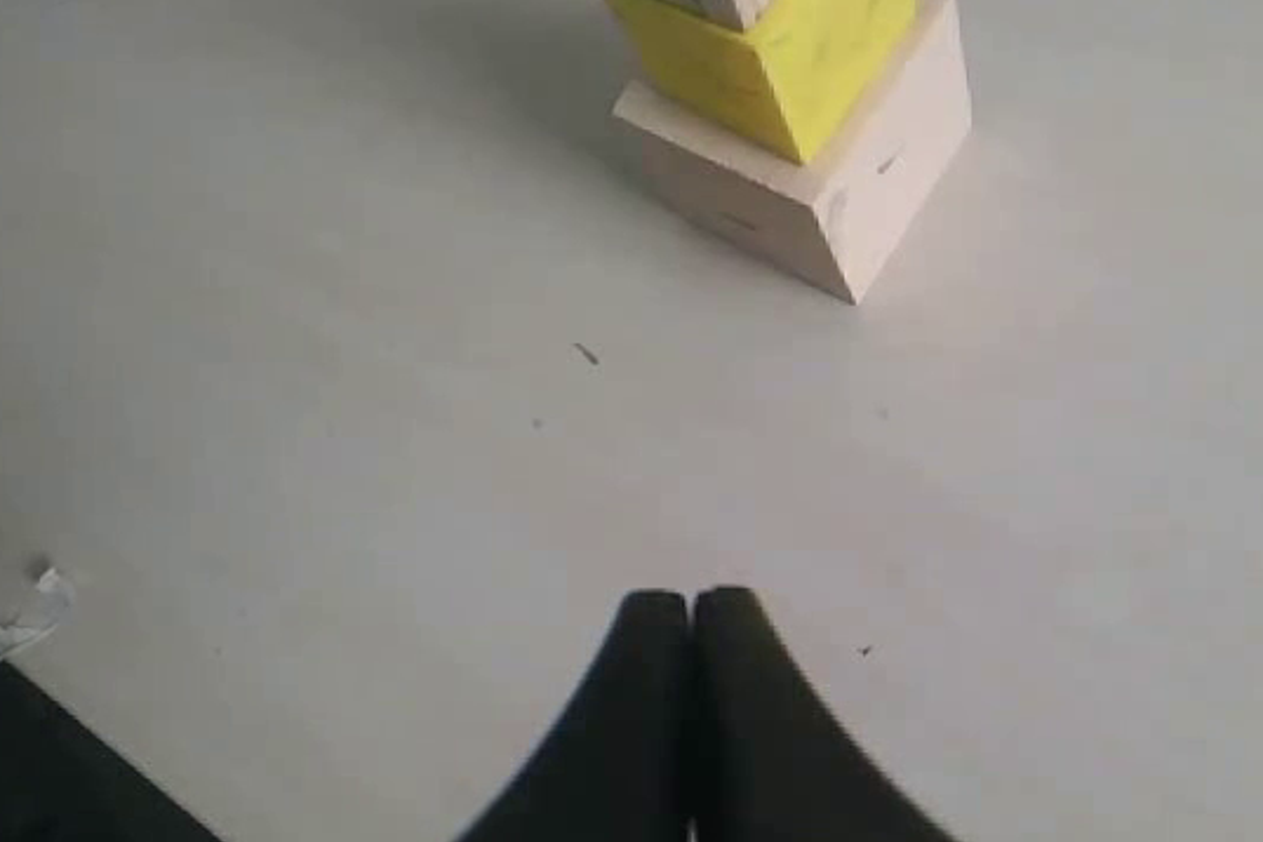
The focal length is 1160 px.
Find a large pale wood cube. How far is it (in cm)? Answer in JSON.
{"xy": [829, 222], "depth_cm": 36.0}
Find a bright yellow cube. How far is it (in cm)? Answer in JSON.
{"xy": [782, 81], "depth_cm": 31.2}
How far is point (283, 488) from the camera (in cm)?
47.2
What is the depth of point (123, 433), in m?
0.508
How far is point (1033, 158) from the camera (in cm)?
41.4
